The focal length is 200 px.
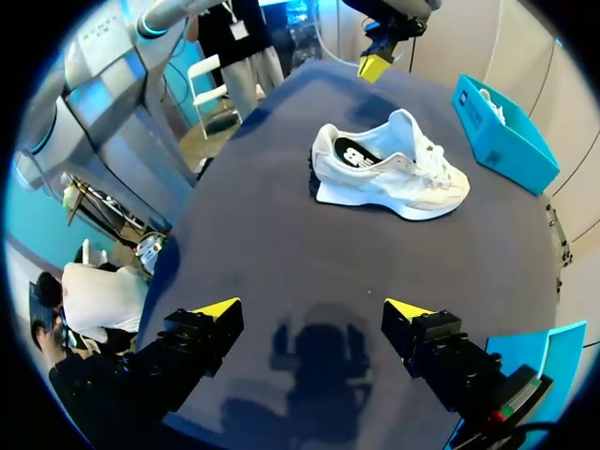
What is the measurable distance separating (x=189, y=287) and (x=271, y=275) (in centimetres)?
15.8

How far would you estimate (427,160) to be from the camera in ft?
0.75

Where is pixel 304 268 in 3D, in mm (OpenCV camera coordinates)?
(-14, 57, 290)

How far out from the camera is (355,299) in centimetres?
26.3

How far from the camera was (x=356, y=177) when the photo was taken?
26.0cm

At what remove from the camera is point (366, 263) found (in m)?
0.28

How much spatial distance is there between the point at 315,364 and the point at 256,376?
0.09m

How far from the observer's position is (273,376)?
223 millimetres

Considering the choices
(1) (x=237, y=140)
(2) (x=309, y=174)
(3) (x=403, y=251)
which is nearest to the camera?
(3) (x=403, y=251)

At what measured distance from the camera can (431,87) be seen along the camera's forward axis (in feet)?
1.76

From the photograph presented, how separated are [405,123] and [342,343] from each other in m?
0.32

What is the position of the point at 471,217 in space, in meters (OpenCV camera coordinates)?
(0.309, -0.025, 0.296)

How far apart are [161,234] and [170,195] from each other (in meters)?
0.39

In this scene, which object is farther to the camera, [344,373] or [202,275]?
[202,275]

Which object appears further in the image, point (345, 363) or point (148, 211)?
point (148, 211)

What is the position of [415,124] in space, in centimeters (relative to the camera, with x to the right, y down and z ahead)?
(13.2, -13.7, 20.3)

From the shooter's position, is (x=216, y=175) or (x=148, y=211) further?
(x=148, y=211)

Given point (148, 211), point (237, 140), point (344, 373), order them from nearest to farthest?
point (344, 373) < point (237, 140) < point (148, 211)

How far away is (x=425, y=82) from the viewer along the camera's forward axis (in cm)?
56.0

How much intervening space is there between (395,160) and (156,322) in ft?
1.61

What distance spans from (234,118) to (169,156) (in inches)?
64.60

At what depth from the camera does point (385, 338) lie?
234 millimetres

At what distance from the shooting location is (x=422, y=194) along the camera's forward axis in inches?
10.44
